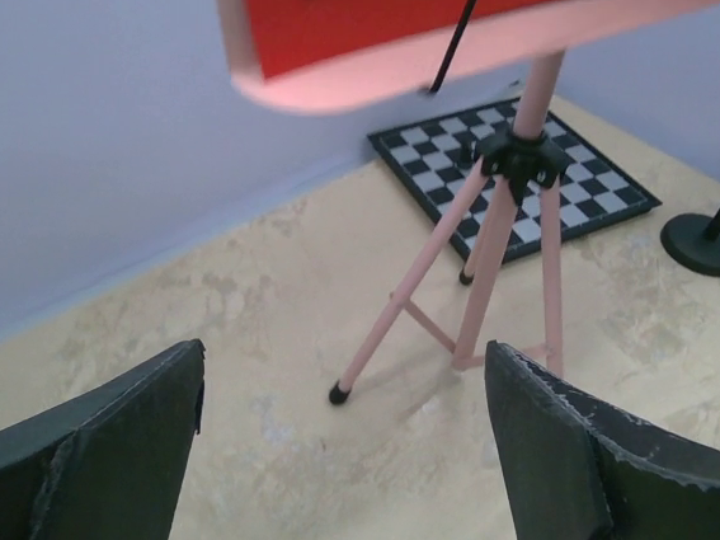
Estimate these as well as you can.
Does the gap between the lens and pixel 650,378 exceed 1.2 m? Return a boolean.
False
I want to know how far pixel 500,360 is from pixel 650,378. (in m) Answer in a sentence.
It comes to 0.555 m.
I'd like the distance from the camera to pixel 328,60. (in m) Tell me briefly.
Roughly 0.204 m.
